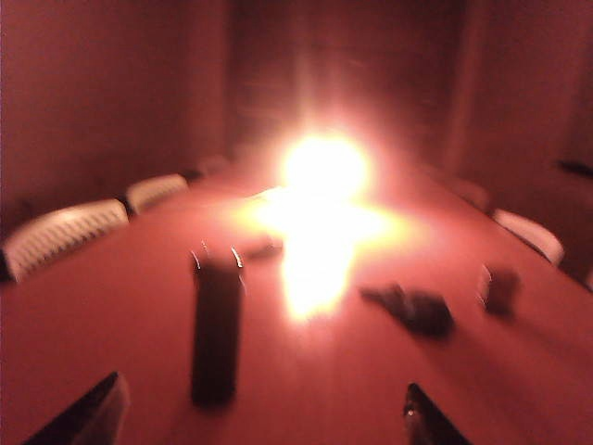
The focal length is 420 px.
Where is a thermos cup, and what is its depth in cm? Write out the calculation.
Location: (218, 324)
Edge pixels: (194, 326), (240, 326)
Size in the image = 240 − 194 = 46 px
True size ≈ 6.2 cm
Distance from the camera = focal length × true size / size in the image = 420 × 6.2 / 46 = 56.6 cm
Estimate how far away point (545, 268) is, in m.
1.259
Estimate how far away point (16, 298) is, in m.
0.872
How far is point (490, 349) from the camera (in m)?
0.796
